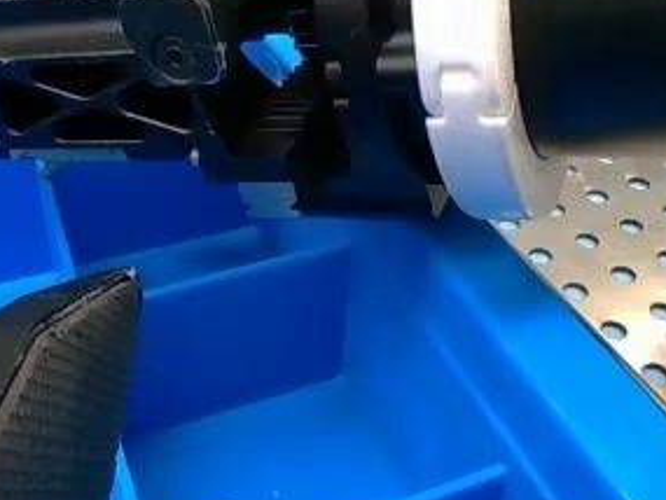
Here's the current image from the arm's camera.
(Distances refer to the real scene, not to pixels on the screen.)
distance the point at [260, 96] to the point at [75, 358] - 73 mm
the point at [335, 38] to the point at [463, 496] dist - 74 mm
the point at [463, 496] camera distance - 149 mm
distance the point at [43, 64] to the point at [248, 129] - 35 mm
